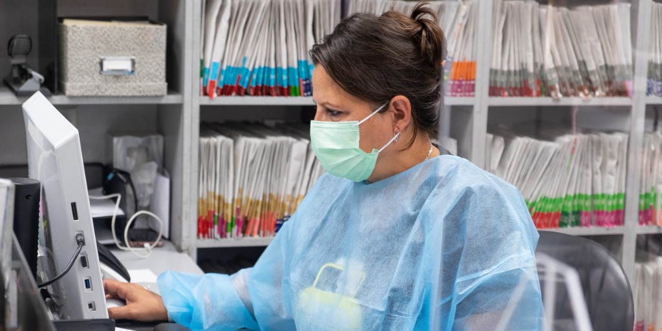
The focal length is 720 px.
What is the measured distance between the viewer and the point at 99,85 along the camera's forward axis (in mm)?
1968

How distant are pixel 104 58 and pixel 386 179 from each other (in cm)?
98

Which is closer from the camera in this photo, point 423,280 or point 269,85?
point 423,280

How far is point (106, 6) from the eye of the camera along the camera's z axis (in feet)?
7.55

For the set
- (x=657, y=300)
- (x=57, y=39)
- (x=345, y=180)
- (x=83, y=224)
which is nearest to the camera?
(x=83, y=224)

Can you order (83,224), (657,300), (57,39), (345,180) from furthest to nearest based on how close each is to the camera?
(657,300) > (57,39) > (345,180) > (83,224)

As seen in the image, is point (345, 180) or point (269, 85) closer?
point (345, 180)

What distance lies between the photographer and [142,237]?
215cm

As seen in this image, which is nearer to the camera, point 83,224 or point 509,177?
point 83,224

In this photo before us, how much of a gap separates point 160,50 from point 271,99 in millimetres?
345

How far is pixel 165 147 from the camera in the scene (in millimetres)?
2279

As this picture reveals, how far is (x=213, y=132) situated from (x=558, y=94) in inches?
43.7

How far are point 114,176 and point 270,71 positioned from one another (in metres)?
0.56

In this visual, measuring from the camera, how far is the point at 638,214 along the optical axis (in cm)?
242

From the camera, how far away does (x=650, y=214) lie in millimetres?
2434

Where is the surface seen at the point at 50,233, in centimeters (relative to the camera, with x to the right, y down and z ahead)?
(-47, 11, 121)

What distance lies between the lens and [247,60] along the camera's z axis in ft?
6.93

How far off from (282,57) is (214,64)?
0.68 feet

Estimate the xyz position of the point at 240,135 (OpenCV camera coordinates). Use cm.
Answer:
(-28, -9, 220)

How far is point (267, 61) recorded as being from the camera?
2.14 meters

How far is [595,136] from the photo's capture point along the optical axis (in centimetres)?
240

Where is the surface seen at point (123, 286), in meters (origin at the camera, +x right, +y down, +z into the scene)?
(-0.44, 0.26, 1.53)

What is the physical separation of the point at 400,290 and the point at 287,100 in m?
1.01
